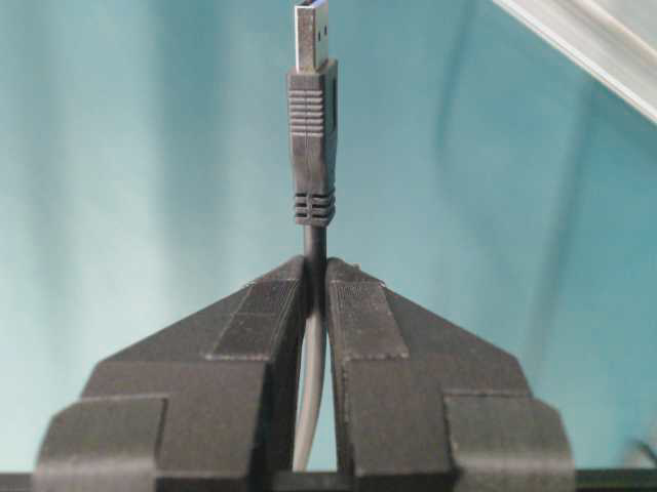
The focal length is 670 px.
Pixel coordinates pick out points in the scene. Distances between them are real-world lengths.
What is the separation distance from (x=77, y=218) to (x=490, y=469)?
0.304m

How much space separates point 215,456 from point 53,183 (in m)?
0.292

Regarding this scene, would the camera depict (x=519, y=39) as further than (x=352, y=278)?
Yes

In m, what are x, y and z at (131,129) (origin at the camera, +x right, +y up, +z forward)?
(-0.091, 0.059, 0.314)

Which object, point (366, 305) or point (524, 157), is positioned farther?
point (524, 157)

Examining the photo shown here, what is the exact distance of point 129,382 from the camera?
0.078 m

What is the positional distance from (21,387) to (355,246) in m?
0.212

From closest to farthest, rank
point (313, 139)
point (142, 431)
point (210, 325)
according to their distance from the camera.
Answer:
point (142, 431) < point (210, 325) < point (313, 139)

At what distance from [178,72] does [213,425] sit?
25.8 centimetres

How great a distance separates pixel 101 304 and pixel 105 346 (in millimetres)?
27

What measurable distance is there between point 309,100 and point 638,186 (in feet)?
0.759

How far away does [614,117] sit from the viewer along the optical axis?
308 mm

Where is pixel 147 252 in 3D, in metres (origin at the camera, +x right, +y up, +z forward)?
(-0.091, 0.002, 0.343)

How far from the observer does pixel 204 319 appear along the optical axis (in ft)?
0.338

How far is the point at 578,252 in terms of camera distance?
1.106 feet

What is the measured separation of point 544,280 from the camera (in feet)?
1.129

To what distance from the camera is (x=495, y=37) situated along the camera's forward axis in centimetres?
29.4

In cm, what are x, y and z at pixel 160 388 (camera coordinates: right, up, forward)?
(-1.9, -1.5, 7.7)

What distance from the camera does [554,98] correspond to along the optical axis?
305mm

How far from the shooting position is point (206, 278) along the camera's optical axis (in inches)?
13.74

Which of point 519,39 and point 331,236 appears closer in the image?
point 519,39

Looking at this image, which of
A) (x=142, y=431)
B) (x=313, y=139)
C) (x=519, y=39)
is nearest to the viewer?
(x=142, y=431)

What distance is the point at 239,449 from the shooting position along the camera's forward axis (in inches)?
2.70
